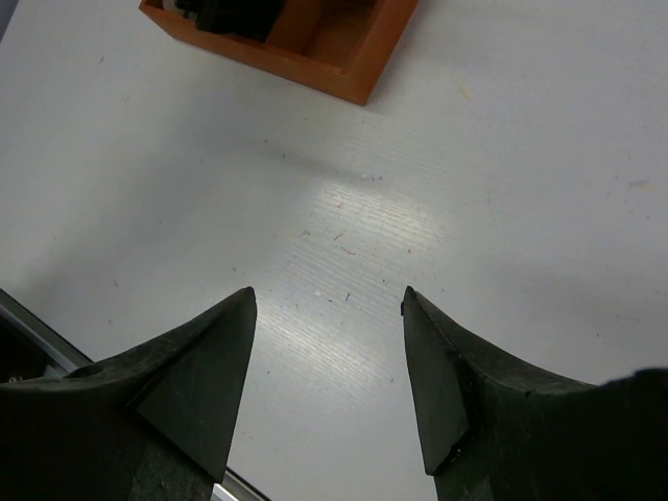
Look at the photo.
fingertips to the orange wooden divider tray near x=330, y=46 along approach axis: 30.9 centimeters
